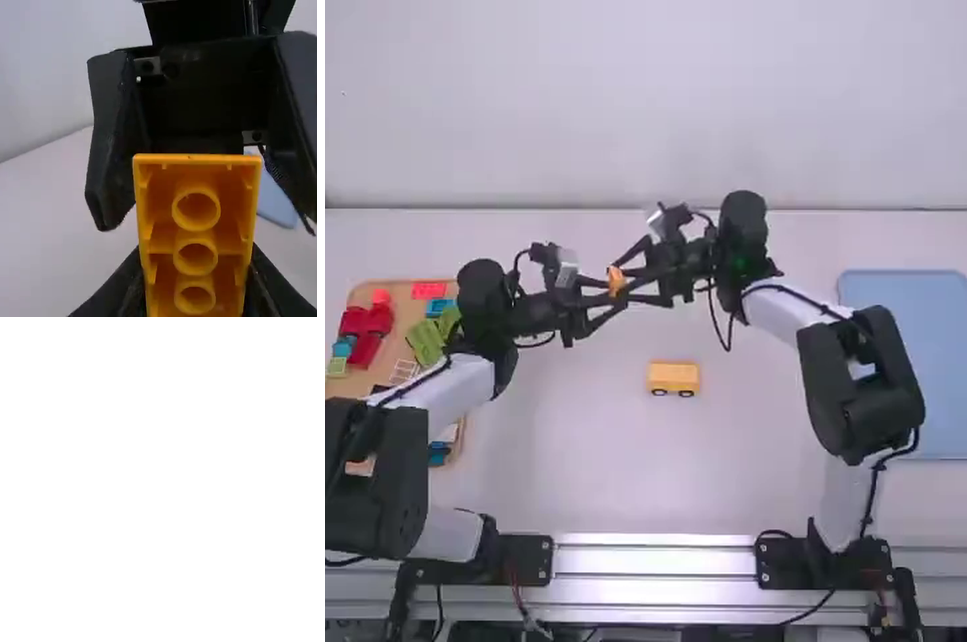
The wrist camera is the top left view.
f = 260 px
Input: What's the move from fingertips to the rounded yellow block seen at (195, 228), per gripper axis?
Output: 0.0 cm left, 2.4 cm up and 1.3 cm back in the hand's frame.
